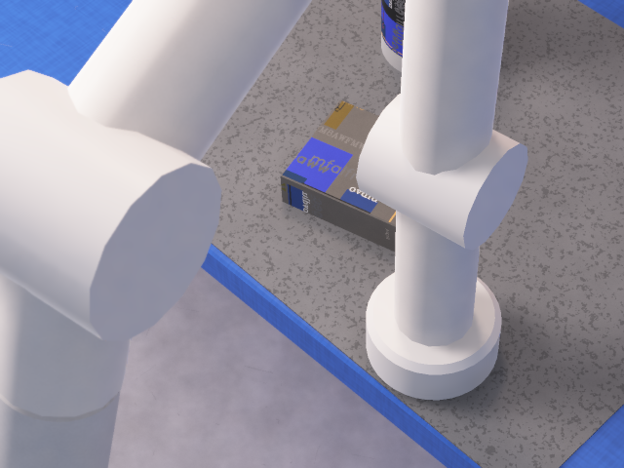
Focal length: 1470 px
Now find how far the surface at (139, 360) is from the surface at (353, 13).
approximately 68 cm

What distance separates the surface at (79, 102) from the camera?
approximately 43 cm

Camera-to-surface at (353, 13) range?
approximately 104 cm

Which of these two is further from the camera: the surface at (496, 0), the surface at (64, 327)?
the surface at (496, 0)

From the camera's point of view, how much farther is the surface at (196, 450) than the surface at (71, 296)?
approximately 112 cm

